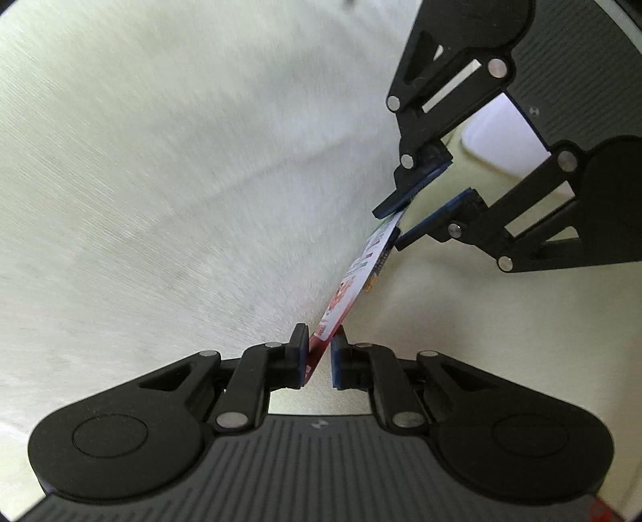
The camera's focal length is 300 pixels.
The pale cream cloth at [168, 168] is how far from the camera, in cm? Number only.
13.7
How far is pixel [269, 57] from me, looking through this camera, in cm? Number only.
14.4
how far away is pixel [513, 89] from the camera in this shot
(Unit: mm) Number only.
85
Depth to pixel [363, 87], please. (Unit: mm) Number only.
188
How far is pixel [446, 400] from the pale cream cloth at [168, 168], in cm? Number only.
15.7
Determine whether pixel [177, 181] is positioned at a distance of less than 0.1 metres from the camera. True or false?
false
